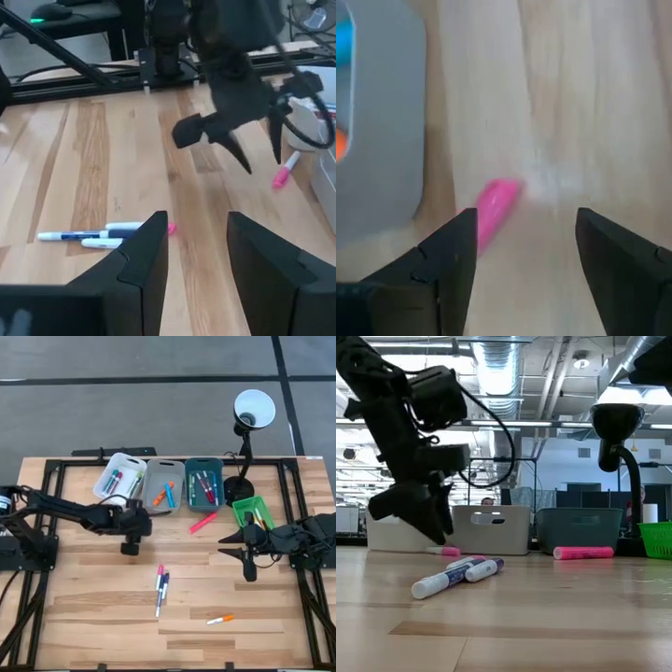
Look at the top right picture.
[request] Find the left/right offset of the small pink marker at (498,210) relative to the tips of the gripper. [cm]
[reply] left by 1 cm
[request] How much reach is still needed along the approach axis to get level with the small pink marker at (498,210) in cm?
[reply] approx. 3 cm
